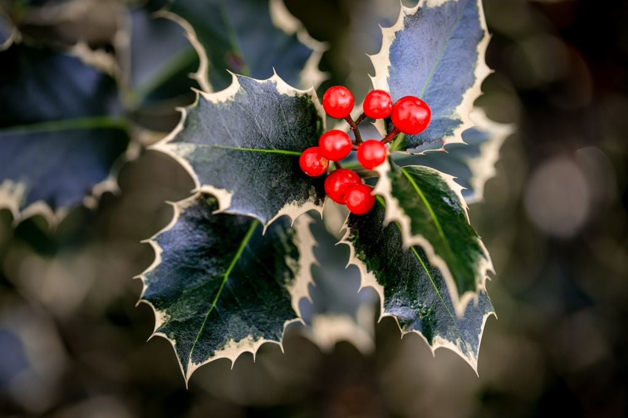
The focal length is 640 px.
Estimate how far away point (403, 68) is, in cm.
14.9
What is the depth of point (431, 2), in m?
0.151
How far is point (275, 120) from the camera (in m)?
0.145
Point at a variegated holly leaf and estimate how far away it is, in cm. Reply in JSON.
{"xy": [225, 282], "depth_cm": 16.5}
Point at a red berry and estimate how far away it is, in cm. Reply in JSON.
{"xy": [411, 114], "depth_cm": 13.7}
